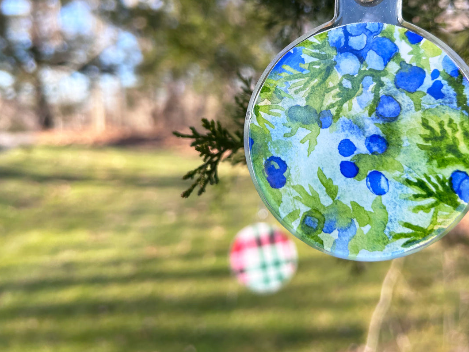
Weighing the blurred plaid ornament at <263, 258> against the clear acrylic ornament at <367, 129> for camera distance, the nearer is the clear acrylic ornament.
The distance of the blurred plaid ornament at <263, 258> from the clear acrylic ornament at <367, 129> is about 14.9 inches.
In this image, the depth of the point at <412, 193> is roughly 7.7 inches.
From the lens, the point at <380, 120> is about 7.7 inches away.
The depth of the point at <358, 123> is 7.7 inches.
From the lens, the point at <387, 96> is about 7.7 inches away.
